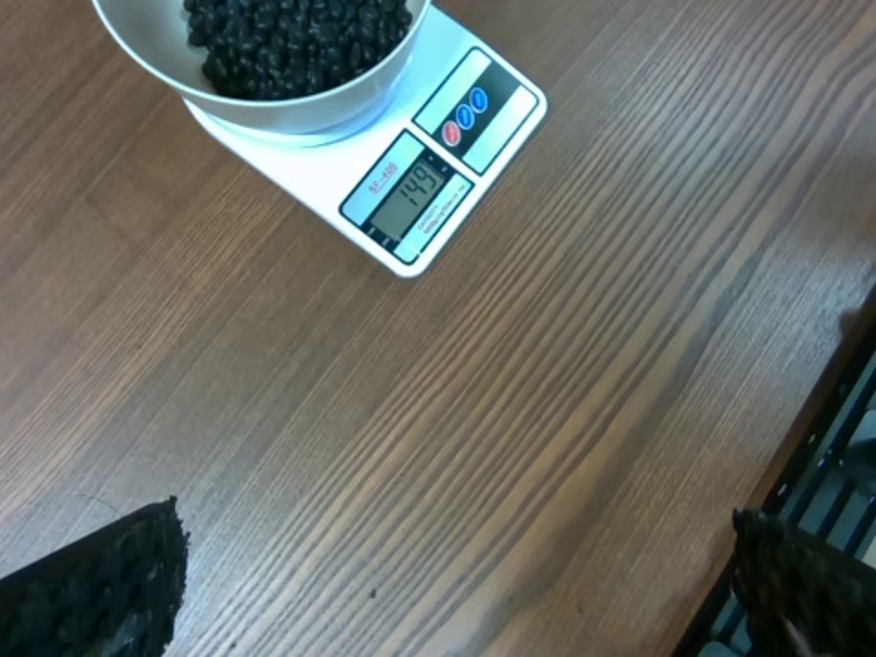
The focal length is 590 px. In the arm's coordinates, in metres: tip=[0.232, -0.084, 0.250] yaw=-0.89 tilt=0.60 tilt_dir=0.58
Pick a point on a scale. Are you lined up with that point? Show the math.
Scale: at (395, 172)
Going straight down, the gripper lands at: (441, 449)
Gap right in the image ≈ -0.031 m
Gap up in the image ≈ 0.164 m
Image right, in the arm's axes = (cos(yaw), sin(yaw)) = (cos(-0.89), sin(-0.89)) = (0.629, -0.777)
Image up, in the arm's axes = (-sin(yaw), cos(yaw)) = (0.777, 0.629)
Move = gap right × image right + gap up × image up = -0.031 × (0.629, -0.777) + 0.164 × (0.777, 0.629) = (0.108, 0.127) m
Target = tip + move = (0.232, -0.084) + (0.108, 0.127) = (0.340, 0.043) m
Distance to move = √(0.108² + 0.127²) = 0.167 m
Lined up (within 0.02 m)? 0.167 ≥ 0.02, so no
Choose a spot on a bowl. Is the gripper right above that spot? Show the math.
Bowl: at (285, 117)
Going straight down, the gripper lands at: (441, 449)
Gap right in the image ≈ -0.080 m
Gap up in the image ≈ 0.163 m
Image right, in the arm's axes = (cos(yaw), sin(yaw)) = (cos(-0.89), sin(-0.89)) = (0.629, -0.777)
Image up, in the arm's axes = (-sin(yaw), cos(yaw)) = (0.777, 0.629)
Move = gap right × image right + gap up × image up = -0.080 × (0.629, -0.777) + 0.163 × (0.777, 0.629) = (0.076, 0.165) m
Target = tip + move = (0.232, -0.084) + (0.076, 0.165) = (0.308, 0.081) m
Distance to move = √(0.076² + 0.165²) = 0.182 m
Lined up (within 0.02 m)? 0.182 ≥ 0.02, so no
